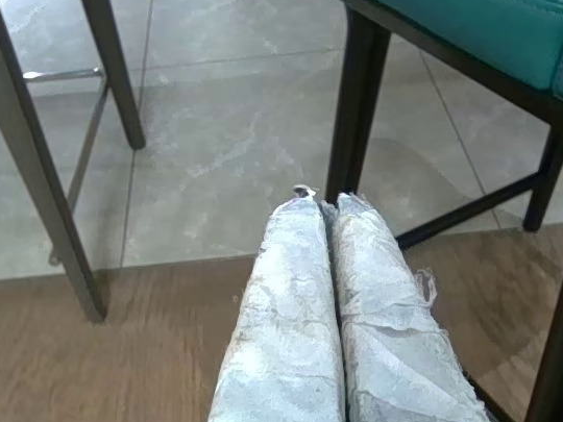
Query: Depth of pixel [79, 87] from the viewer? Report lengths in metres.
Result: It's 1.455 metres away.
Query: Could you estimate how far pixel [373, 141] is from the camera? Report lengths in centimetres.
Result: 126.3 centimetres, roughly.
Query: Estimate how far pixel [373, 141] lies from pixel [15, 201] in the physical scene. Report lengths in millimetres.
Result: ~660 millimetres
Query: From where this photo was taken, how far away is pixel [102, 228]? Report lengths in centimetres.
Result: Pixel [102, 228] sits about 112.3 centimetres away.
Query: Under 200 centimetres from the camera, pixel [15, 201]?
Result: yep
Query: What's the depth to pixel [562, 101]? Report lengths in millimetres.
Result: About 396 millimetres from the camera.
